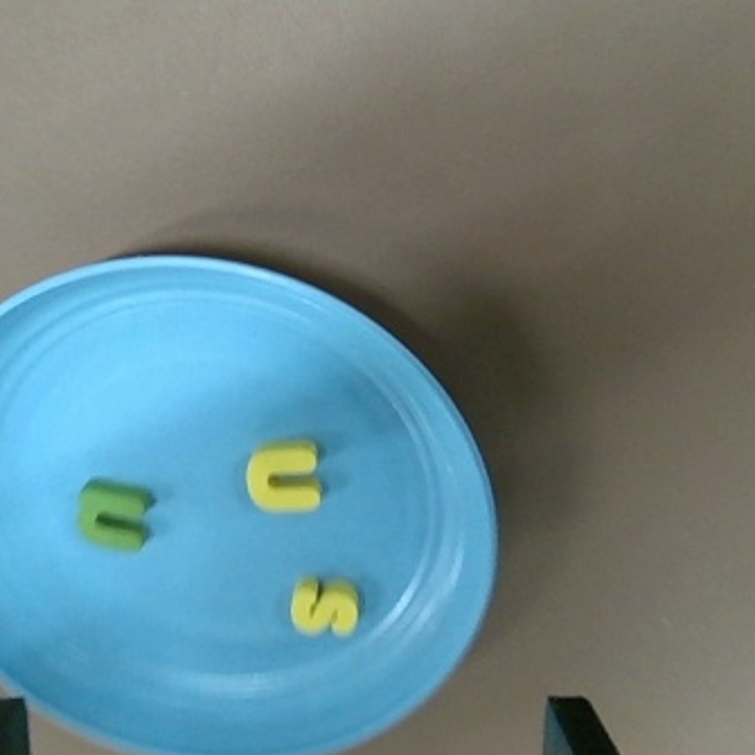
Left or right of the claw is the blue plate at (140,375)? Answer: Left
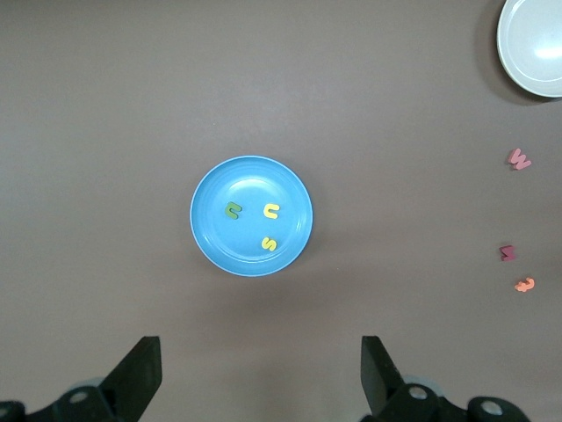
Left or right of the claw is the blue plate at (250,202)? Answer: Left
